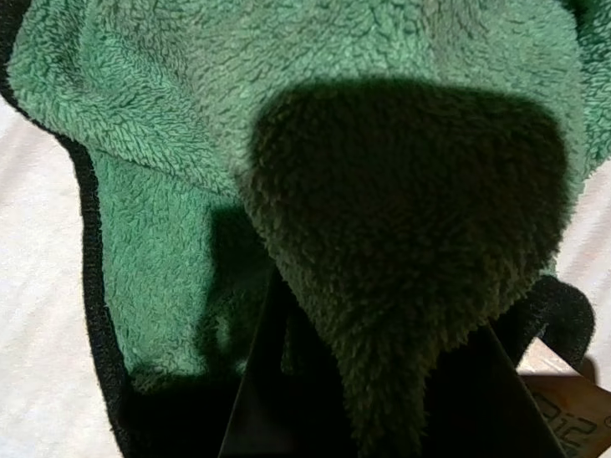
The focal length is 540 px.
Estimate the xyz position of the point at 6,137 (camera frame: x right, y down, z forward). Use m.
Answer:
(-0.085, -0.026, 0.154)

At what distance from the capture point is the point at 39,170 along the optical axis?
0.153 metres

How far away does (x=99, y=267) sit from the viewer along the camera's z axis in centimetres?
14.4

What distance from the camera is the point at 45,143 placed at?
6.02 inches

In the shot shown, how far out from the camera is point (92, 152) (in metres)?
0.143

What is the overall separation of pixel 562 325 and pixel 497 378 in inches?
2.54

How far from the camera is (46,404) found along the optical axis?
0.511ft

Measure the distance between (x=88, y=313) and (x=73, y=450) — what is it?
4.3 cm

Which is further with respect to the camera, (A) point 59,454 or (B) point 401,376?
(A) point 59,454

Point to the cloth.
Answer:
[317, 96]

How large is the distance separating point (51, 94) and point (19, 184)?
4.3 cm

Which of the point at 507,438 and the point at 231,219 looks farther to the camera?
the point at 231,219

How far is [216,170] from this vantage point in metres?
0.124

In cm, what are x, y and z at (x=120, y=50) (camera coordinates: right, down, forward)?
(-4.3, -4.1, 12.5)

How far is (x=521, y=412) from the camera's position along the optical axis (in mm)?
78

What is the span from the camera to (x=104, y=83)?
0.413ft
